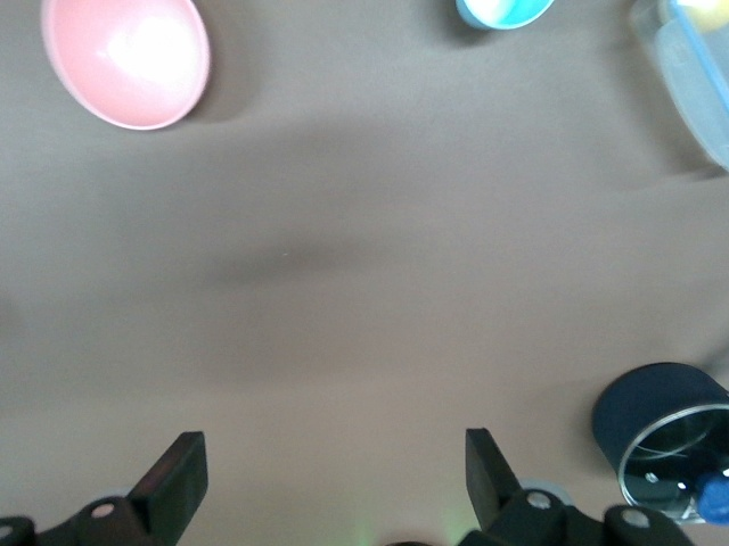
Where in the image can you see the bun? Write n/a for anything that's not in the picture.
n/a
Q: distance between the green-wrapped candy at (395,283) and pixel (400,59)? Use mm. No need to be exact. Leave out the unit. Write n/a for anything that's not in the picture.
n/a
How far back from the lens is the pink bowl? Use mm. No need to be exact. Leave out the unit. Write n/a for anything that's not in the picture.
411
